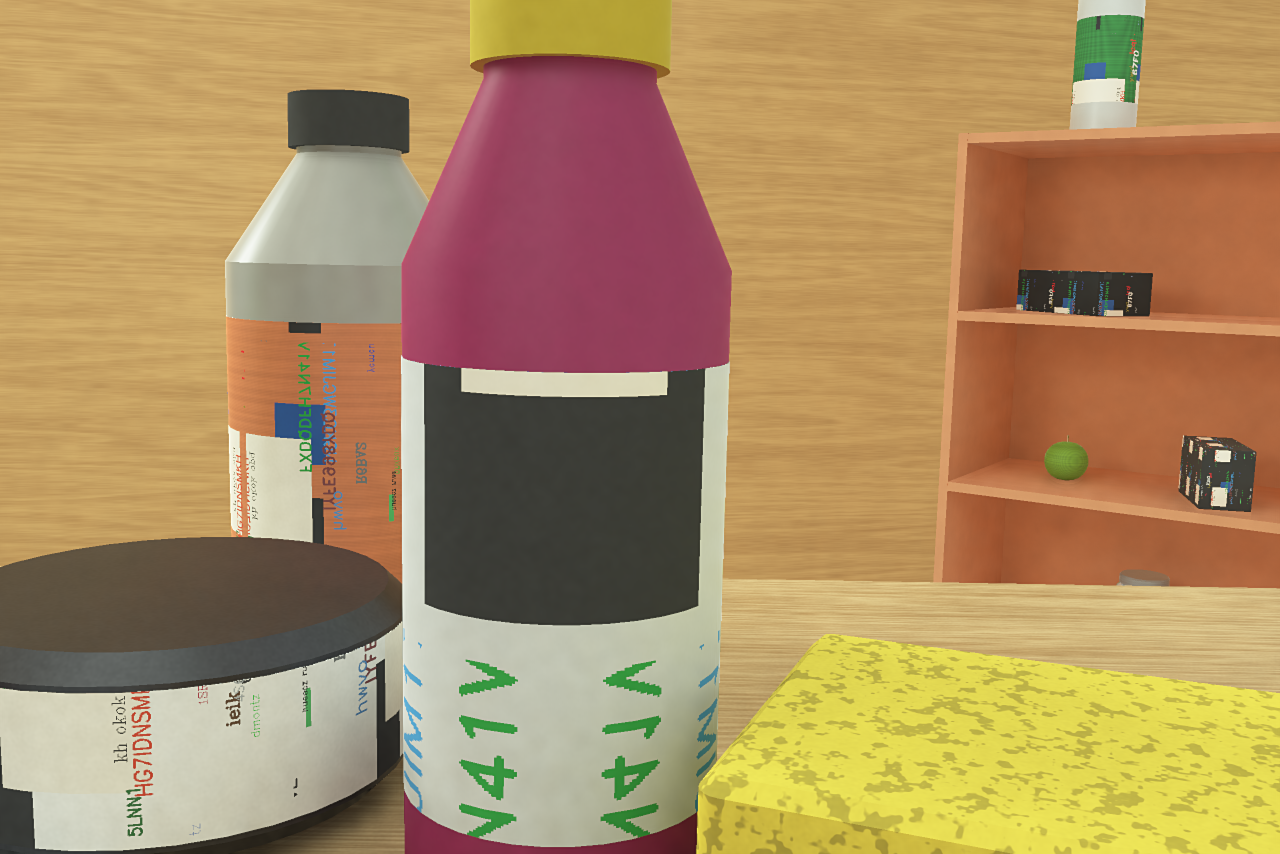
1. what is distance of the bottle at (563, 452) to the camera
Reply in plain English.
The bottle at (563, 452) sits about 0.17 m away.
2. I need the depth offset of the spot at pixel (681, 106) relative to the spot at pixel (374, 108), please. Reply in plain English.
2.23 m behind.
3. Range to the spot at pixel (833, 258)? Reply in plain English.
It's about 2.64 m away.
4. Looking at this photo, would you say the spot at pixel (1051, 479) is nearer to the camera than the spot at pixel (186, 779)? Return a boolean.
False
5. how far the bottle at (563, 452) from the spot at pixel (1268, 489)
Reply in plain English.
Somewhere around 1.91 m.
